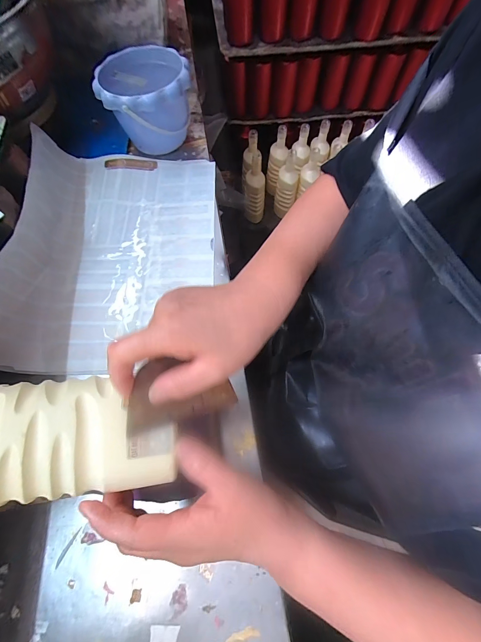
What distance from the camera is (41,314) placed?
399 mm

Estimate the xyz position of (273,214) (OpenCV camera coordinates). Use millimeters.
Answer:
(136, -436, 1163)

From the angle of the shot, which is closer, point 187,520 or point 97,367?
point 187,520

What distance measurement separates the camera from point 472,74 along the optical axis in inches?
6.20

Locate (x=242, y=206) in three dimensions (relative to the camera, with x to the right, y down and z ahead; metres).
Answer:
(0.009, -0.434, 1.078)

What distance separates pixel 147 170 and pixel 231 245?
24.13 inches

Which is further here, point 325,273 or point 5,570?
point 5,570

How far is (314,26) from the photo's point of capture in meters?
1.071

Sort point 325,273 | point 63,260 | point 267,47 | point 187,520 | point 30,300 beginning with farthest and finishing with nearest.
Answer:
point 267,47
point 63,260
point 30,300
point 325,273
point 187,520

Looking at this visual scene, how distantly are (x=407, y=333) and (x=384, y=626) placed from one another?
206mm

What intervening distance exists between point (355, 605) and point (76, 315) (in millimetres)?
433

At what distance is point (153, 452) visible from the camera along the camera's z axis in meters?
0.222

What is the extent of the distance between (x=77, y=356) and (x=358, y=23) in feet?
3.944

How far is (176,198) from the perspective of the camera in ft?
1.620

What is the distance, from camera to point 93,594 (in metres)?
0.288

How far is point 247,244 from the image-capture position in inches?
44.64

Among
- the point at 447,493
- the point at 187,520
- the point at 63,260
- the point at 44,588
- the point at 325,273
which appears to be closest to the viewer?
the point at 447,493

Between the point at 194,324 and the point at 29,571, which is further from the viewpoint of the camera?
the point at 29,571

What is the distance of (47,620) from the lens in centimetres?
28.3

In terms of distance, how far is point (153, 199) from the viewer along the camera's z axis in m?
0.496

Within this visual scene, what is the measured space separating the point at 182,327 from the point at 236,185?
3.618 feet

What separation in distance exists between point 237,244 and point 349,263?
938 millimetres

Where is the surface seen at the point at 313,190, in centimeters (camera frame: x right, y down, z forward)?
(7.9, -14.2, 31.1)
